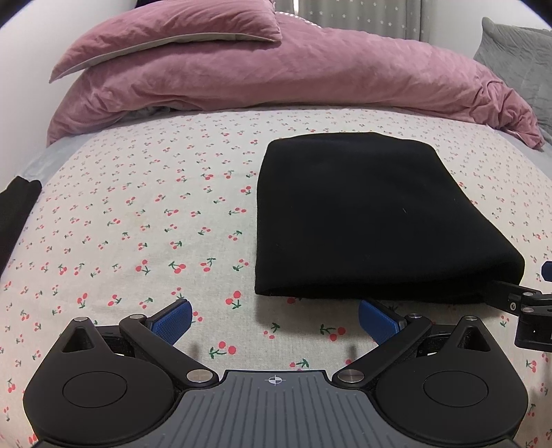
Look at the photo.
how much behind the point at (213, 251) is the point at (363, 92)
Tell me briefly.
by 11.7 inches

Depth estimate for the point at (228, 124), please. Tell me briefly.
Its depth is about 18.0 inches.

Now determine: the point at (259, 290) or the point at (440, 400), which is farther from the camera? Tell me briefly.
I'd go with the point at (259, 290).

What's the distance to the point at (397, 173) from the camera position? Tell me briefly.
It's 9.2 inches away.

